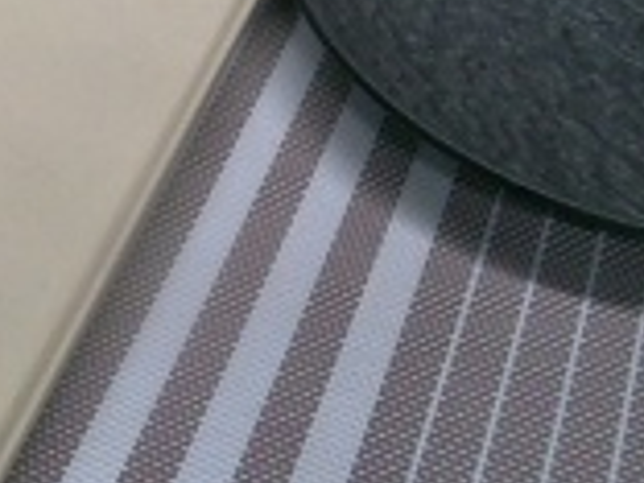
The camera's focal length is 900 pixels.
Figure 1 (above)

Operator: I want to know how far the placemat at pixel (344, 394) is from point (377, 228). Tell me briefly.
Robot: About 0.046m apart.
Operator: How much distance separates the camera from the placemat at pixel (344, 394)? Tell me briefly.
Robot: About 0.219m from the camera.
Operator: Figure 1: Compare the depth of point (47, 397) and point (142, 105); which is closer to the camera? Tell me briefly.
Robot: Going with point (47, 397).
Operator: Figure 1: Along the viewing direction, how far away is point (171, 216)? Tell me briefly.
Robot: Depth: 0.235m.
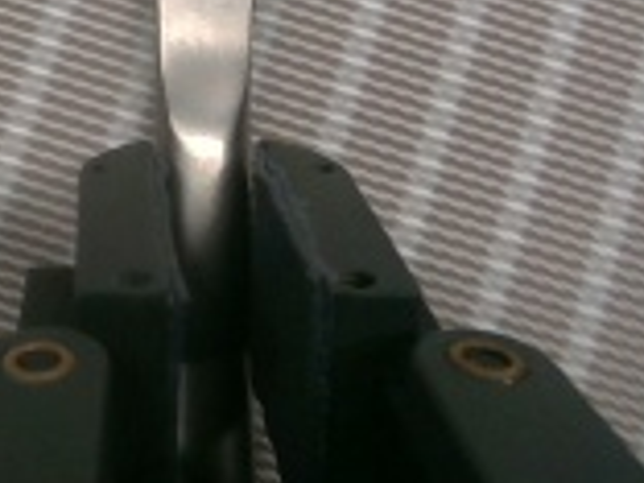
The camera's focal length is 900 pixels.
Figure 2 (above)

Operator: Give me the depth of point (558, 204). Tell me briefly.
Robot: 0.125m, roughly.
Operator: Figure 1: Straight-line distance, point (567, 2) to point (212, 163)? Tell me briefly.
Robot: About 0.114m apart.
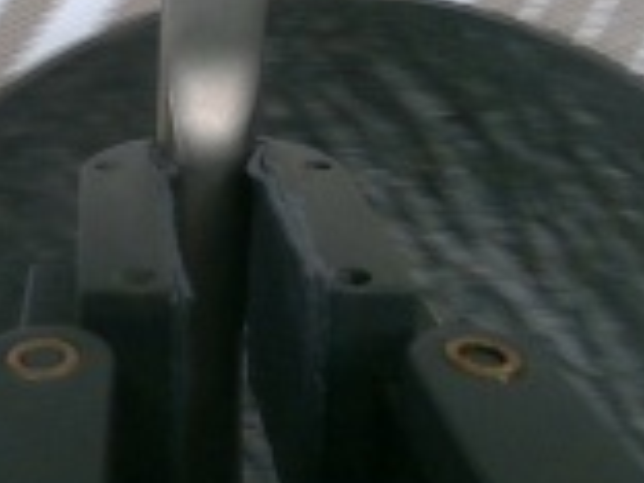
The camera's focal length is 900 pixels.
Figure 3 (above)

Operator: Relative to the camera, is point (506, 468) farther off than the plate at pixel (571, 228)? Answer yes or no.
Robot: no
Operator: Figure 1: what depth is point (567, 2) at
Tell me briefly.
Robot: About 0.274m.
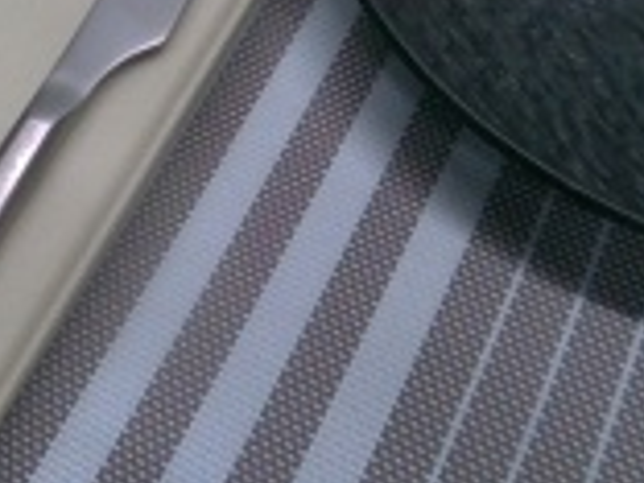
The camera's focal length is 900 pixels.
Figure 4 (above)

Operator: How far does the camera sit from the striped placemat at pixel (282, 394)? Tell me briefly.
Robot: Around 0.193m.
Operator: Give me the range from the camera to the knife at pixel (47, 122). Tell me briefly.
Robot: 0.207m.
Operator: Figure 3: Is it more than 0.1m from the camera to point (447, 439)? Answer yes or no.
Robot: no
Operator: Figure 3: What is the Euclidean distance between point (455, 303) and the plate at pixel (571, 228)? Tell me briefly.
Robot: Just about 0.026m.
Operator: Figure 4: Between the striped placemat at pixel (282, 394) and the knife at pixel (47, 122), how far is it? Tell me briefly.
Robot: Straight line: 0.084m.
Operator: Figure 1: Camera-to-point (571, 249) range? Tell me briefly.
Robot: About 0.246m from the camera.
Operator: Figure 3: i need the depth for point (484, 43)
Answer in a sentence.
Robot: I'd say 0.181m.
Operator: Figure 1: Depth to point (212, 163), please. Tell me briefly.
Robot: Somewhere near 0.245m.
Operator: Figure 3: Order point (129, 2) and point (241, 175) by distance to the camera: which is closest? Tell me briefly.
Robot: Point (241, 175), I think.
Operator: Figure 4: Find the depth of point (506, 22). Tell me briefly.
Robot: Somewhere near 0.217m.
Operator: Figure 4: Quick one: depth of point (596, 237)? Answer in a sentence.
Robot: The camera is 0.215m from point (596, 237).
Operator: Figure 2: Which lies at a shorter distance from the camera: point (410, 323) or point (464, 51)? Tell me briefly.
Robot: Looks like point (410, 323).
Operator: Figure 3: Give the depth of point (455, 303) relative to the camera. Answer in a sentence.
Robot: I'd say 0.184m.
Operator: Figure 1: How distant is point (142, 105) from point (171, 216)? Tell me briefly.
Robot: About 0.037m.
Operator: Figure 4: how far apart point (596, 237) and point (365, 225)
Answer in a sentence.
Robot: The distance is about 0.050m.
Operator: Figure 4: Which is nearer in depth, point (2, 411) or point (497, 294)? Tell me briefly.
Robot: Going with point (2, 411).
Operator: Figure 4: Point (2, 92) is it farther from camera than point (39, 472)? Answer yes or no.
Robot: yes
